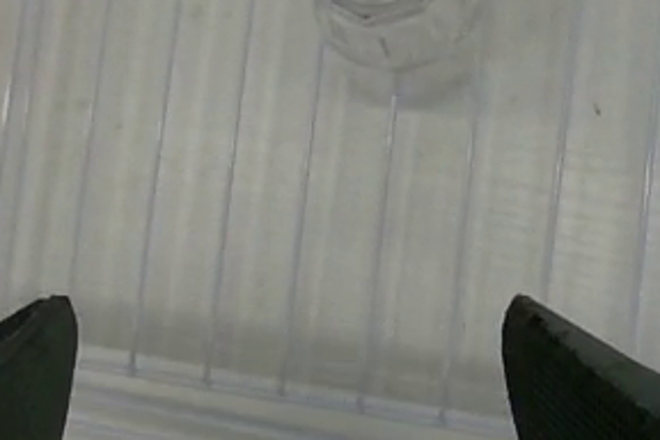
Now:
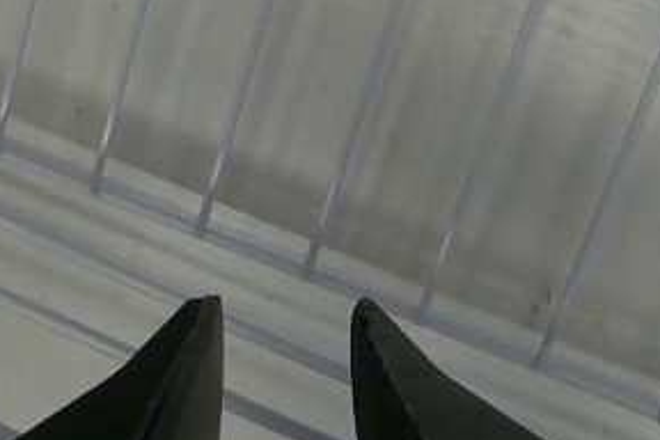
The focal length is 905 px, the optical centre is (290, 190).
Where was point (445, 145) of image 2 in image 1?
[350, 297]
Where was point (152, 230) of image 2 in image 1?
[174, 392]
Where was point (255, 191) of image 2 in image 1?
[237, 352]
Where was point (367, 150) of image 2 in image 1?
[303, 310]
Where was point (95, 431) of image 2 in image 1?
on the gripper
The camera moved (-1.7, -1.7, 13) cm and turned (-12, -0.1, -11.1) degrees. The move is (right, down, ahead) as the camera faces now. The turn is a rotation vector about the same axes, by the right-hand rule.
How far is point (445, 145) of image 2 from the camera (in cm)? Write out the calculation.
In image 1: (350, 297)
Lens distortion: small
Without the rotation = (350, 297) rotated by (12, 0.1, 11.1) degrees = (348, 118)
Parallax in x = 348 − 445 = -97 px
Pixels from centre = 348 − 290 = 58 px
Depth = (focal length × move right − pixels from centre × move ahead) / parallax = (905 × (-1.7) − 58 × 13) / (-97) = (-1538.5 − 754) / (-97) = -2292.5 / (-97) = 23.6 cm
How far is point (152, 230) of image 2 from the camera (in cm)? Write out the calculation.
In image 1: (174, 392)
Lens distortion: small
Without the rotation = (174, 392) rotated by (12, 0.1, 11.1) degrees = (160, 175)
Parallax in y = 175 − 230 = -55 px
Pixels from centre = 175 − 190 = -15 px
Depth = (focal length × move down − pixels from centre × move ahead) / parallax = (905 × (-1.7) − (-15) × 13) / (-55) = (-1538.5 − (-195)) / (-55) = -1343.5 / (-55) = 24.4 cm
